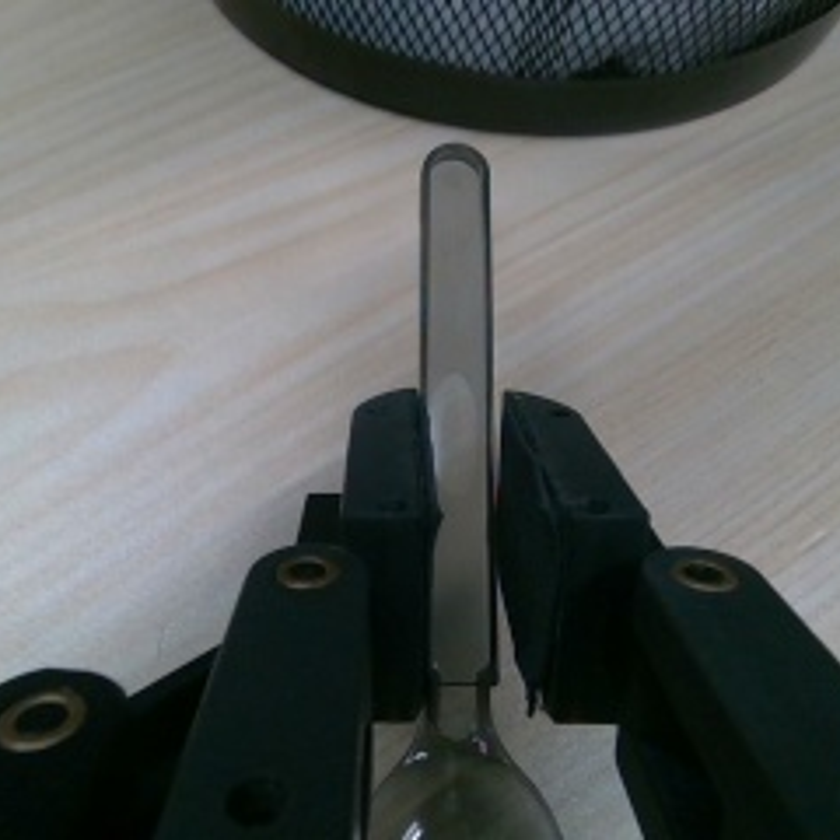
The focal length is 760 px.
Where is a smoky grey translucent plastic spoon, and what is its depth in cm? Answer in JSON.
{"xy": [453, 351], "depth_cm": 9.3}
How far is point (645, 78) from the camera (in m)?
0.167
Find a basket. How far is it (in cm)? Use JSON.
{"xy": [530, 92], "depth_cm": 16.7}
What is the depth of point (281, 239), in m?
0.159
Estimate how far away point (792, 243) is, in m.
0.163
